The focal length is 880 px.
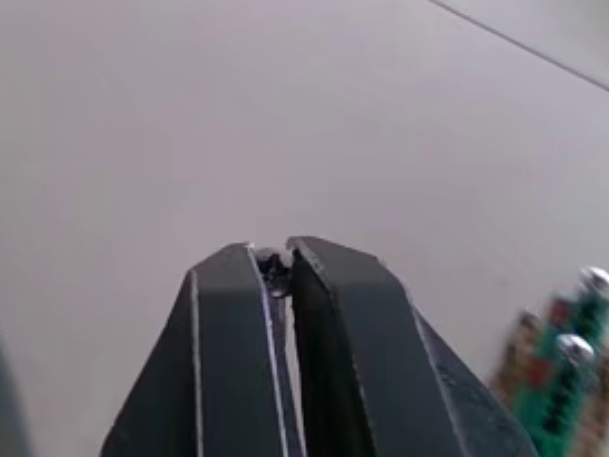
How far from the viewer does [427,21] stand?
32.7cm

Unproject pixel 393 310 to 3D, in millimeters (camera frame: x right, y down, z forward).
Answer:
(7, 7, 77)

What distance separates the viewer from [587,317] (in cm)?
22.3

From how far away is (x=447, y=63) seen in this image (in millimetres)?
311

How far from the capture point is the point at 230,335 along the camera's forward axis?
7.4cm

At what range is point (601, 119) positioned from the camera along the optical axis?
0.29 m

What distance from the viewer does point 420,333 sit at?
0.246 feet

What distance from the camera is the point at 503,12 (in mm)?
331

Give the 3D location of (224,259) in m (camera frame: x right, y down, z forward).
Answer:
(-0.008, 0.003, 0.088)

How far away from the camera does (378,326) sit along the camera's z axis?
2.94 inches

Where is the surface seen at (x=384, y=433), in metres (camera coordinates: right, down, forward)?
(0.006, 0.015, 0.065)

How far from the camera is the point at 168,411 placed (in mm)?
68
